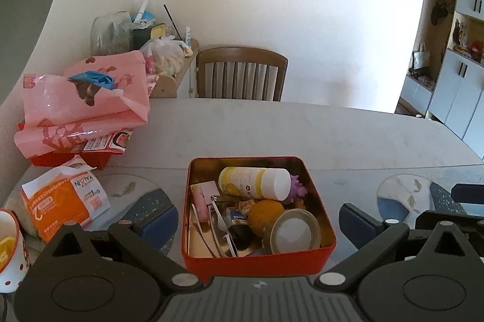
<question>How broad is the white bottle at column 271, row 183? Tell me briefly.</question>
<answer>Just about 43 mm.</answer>
<question>wondering how long the white bottle at column 271, row 183 is
Tell me briefly.</question>
<answer>It measures roughly 112 mm.</answer>
<question>What depth would a depth sensor at the camera report for the red box at column 309, row 262? Tell me briefly.</question>
<answer>276 mm.</answer>
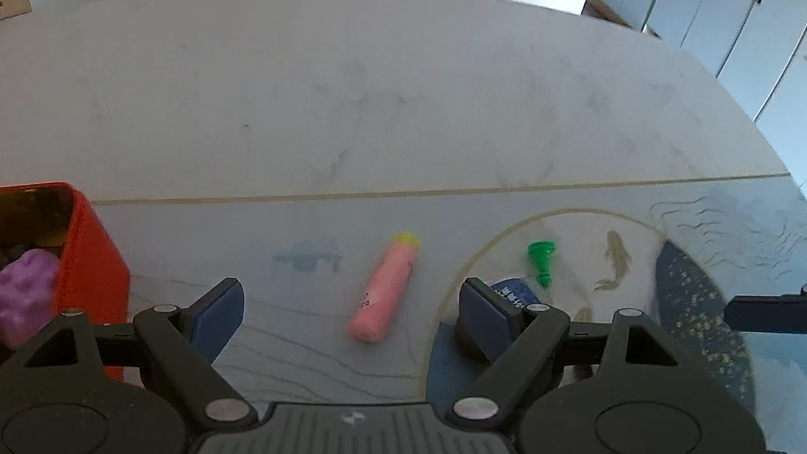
<question>How broad is the small pink tube? Tell me briefly.</question>
<answer>Just about 17 mm.</answer>
<question>What depth would a depth sensor at the camera report for the purple knobbly toy? Tell me briefly.</question>
<answer>130 mm.</answer>
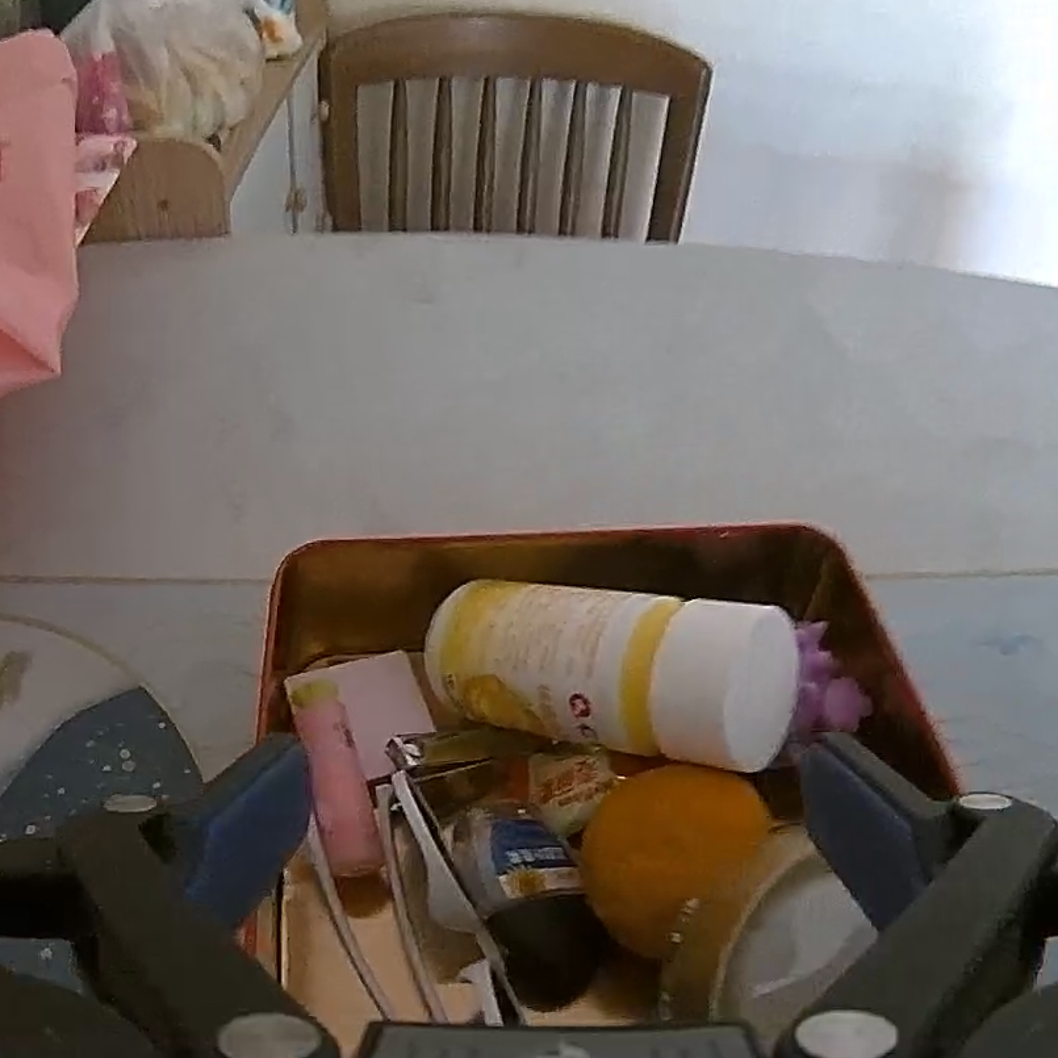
<question>What depth would a depth sensor at the camera report for the white bottle at column 638, row 673? Tell me briefly.</question>
<answer>251 mm.</answer>
